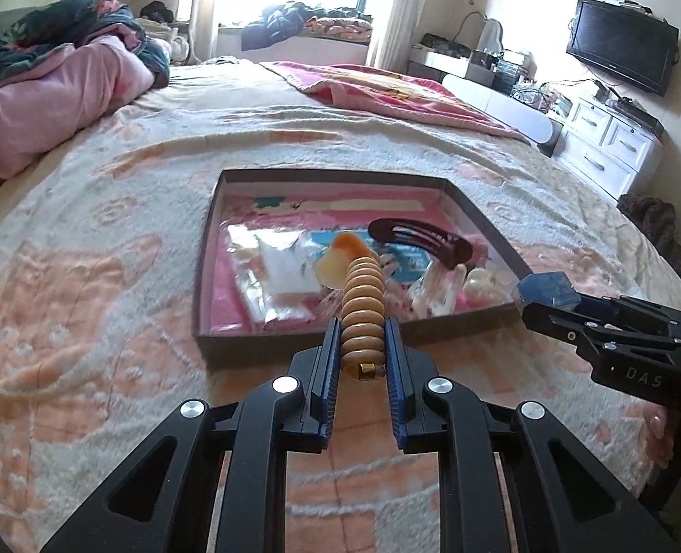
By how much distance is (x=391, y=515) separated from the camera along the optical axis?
132 mm

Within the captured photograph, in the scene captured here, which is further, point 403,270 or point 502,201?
point 502,201

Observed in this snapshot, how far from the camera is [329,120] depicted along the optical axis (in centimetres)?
56.5

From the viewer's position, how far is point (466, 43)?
7.120ft

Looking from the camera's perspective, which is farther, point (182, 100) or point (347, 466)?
point (182, 100)

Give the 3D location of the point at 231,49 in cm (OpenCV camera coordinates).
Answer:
(-98.2, -190.7, 193.4)

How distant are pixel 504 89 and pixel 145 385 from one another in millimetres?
2593

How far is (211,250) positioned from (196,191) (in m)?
0.15

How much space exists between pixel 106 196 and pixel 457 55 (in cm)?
301.2

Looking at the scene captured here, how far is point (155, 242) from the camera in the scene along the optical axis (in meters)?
0.27

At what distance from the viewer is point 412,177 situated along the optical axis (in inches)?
15.06

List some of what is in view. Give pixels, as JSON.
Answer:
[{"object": "orange coiled hair tie", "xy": [362, 305]}, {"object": "TV", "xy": [622, 51]}]

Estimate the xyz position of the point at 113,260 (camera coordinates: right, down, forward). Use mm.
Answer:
(-234, -11, 248)

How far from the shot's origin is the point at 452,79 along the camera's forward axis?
191.3cm

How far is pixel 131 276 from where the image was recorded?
0.780 feet

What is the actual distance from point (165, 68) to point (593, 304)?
129.0 cm

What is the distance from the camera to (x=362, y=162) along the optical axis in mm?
476

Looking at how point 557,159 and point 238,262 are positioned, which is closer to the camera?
point 238,262
